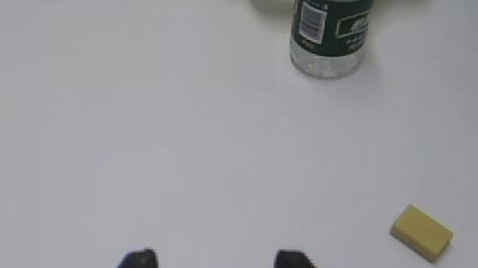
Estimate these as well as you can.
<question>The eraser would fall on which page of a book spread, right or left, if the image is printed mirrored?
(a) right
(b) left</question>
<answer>b</answer>
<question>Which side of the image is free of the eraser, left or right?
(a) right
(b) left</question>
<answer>b</answer>
